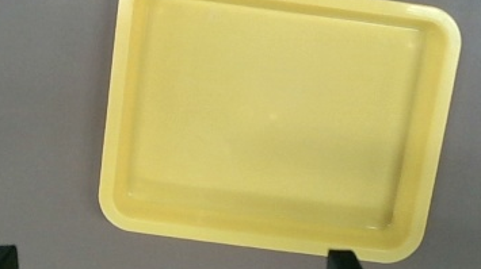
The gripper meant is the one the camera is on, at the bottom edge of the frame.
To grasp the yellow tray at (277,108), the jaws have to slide right.
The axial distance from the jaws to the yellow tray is 15 inches.
